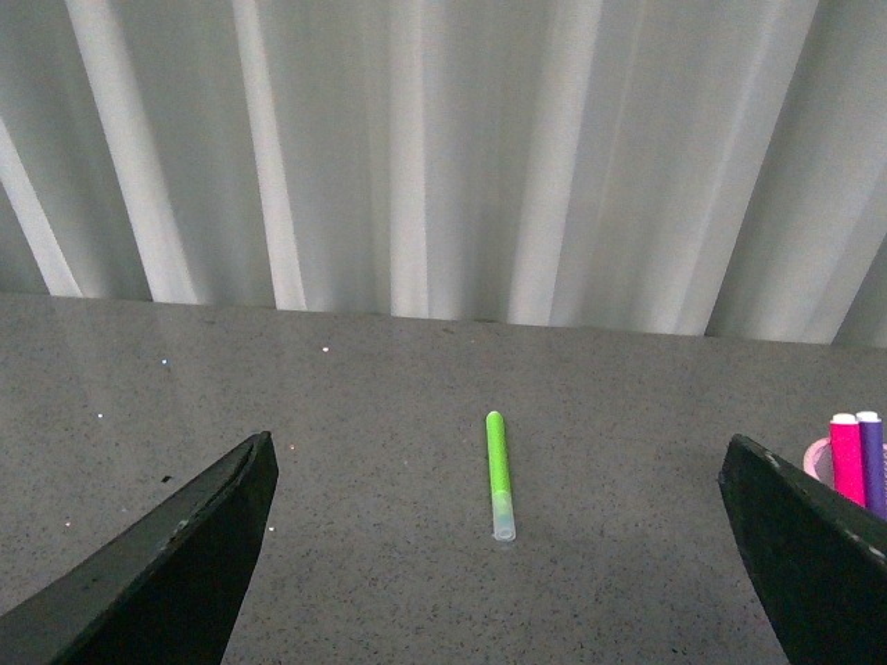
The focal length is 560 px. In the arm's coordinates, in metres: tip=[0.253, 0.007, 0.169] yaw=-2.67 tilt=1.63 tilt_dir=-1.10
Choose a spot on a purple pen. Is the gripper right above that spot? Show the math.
Purple pen: at (869, 423)
Going straight down, the gripper lands: below the picture
Offset right in the picture ≈ 0.272 m
Offset up in the picture ≈ 0.212 m
Picture right, in the arm's axes = (cos(yaw), sin(yaw)) = (cos(-2.67), sin(-2.67)) = (-0.891, -0.454)
Picture up, in the arm's axes = (-sin(yaw), cos(yaw)) = (0.454, -0.891)
Move = offset right × picture right + offset up × picture up = 0.272 × (-0.891, -0.454) + 0.212 × (0.454, -0.891) = (-0.146, -0.312) m
Target = tip + move = (0.253, 0.007) + (-0.146, -0.312) = (0.107, -0.305) m
Length of the move = √((-0.146)² + (-0.312)²) = 0.344 m
Lined up (within 0.02 m)? 0.344 ≥ 0.02, so no
